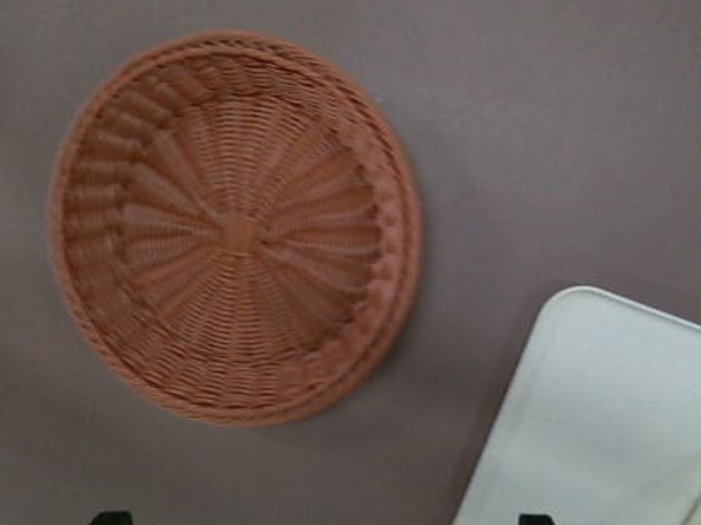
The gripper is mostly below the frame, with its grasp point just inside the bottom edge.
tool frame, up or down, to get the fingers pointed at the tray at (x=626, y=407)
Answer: down
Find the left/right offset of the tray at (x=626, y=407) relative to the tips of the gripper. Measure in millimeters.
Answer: right by 208 millimeters
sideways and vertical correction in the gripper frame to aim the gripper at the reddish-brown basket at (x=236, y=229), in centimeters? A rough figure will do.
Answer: left by 10 centimeters; up by 6 centimeters
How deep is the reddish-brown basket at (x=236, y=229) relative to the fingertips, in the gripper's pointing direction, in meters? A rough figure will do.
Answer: about 0.38 meters
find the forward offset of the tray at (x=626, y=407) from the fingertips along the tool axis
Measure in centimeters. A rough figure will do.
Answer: about 34 centimeters
